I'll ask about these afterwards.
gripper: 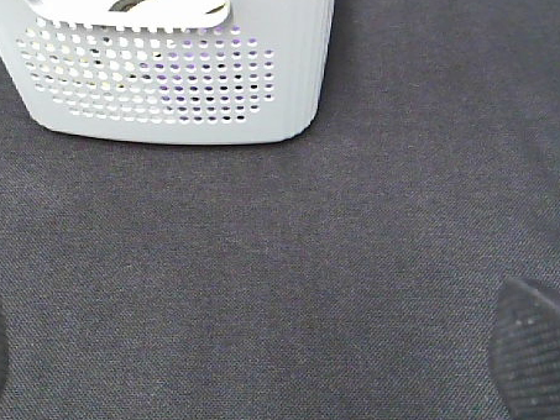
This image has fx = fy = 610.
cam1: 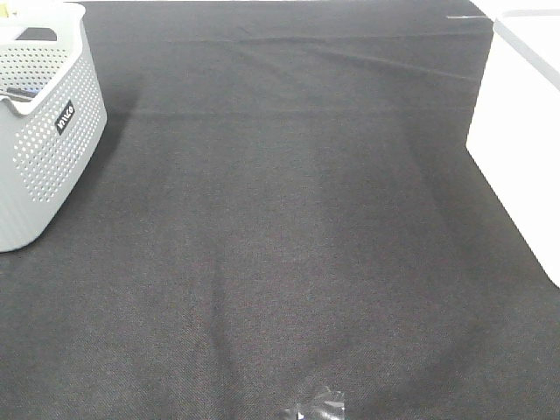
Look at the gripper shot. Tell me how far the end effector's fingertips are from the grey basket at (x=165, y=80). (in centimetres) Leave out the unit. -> 30
